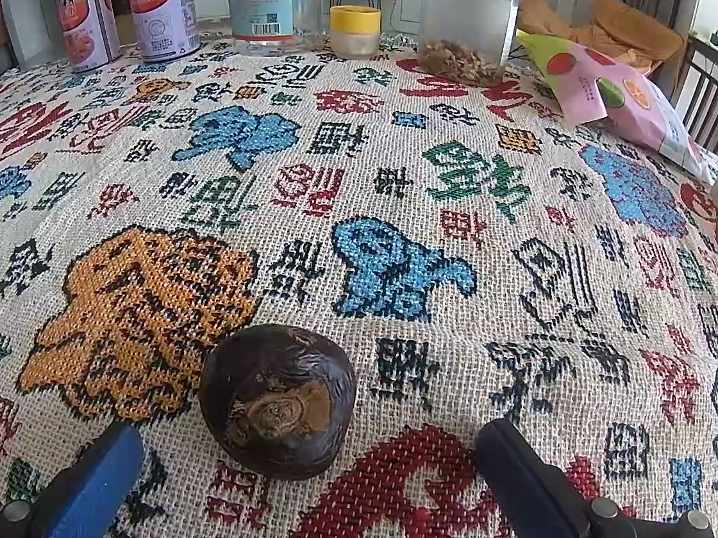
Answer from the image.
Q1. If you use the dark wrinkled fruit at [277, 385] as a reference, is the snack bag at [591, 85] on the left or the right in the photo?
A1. right

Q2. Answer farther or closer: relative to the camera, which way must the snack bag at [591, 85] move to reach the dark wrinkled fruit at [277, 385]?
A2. closer

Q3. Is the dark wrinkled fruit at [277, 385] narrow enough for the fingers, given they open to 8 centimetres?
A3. yes

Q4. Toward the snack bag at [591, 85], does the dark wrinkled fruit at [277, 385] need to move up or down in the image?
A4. up

